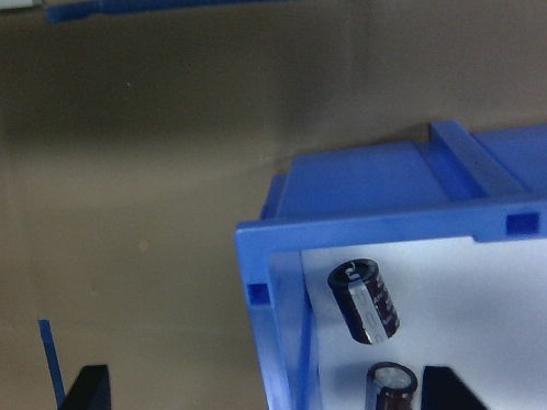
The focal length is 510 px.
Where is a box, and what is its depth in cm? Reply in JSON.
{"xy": [481, 188], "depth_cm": 19.5}
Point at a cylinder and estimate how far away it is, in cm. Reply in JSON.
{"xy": [357, 285], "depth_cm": 28.2}
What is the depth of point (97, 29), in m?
0.317
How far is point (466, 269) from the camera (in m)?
0.299
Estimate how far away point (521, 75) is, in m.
0.279
